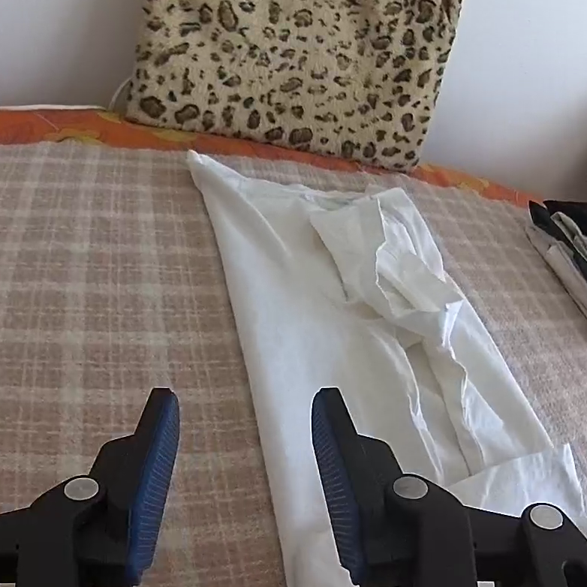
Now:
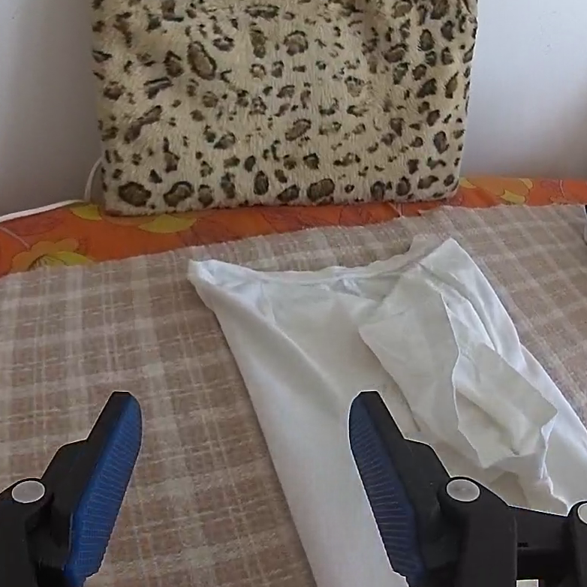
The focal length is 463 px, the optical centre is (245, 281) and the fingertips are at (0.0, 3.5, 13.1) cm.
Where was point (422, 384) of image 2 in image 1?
[353, 260]
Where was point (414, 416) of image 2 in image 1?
[344, 284]
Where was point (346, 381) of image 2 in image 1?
[296, 251]
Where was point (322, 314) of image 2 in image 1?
[283, 207]
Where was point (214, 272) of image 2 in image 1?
[206, 162]
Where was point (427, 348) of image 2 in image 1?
[361, 237]
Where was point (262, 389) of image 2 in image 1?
[229, 239]
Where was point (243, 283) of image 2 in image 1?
[227, 175]
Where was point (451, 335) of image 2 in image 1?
[382, 234]
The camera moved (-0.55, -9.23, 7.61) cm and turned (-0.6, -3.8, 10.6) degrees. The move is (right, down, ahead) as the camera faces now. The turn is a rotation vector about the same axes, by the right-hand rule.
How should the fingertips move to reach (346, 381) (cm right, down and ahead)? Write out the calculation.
In image 1: (296, 251)
Lens distortion: small
Without the rotation = (296, 251) rotated by (0.6, 3.8, -10.6) degrees = (320, 234)
Disparity in y = 234 - 381 = -147 px
Pixels from centre = 234 - 281 = -47 px
Depth = (focal length · move down - pixels from centre · move ahead) / disparity = (463 · (-9.23) - (-47) · 7.61) / (-147) = (-4273.49 - (-357.67)) / (-147) = -3915.82 / (-147) = 26.6 cm
Right of the camera ≈ 6.0 cm
Down from the camera ≈ 5.9 cm
From the fingertips = (right, down, depth) - fingertips = (6.0, 5.9, 26.6) - (0.0, 3.5, 13.1) = (6.0, 2.4, 13.5) cm
Between the fingers? no
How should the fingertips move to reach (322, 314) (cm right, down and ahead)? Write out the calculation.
In image 1: (283, 207)
Lens distortion: small
Without the rotation = (283, 207) rotated by (0.6, 3.8, -10.6) degrees = (299, 193)
Disparity in y = 193 - 314 = -121 px
Pixels from centre = 193 - 281 = -88 px
Depth = (focal length · move down - pixels from centre · move ahead) / disparity = (463 · (-9.23) - (-88) · 7.61) / (-121) = (-4273.49 - (-669.68)) / (-121) = -3603.81 / (-121) = 29.8 cm
Right of the camera = (x - centre x) · depth / focal length = (322 - 245) · 29.8 / 463 = 5.0 cm
Down from the camera = (y - centre y) · depth / focal length = (314 - 281) · 29.8 / 463 = 2.1 cm
From the fingertips = (right, down, depth) - fingertips = (5.0, 2.1, 29.8) - (0.0, 3.5, 13.1) = (5.0, -1.4, 16.7) cm
Between the fingers? no
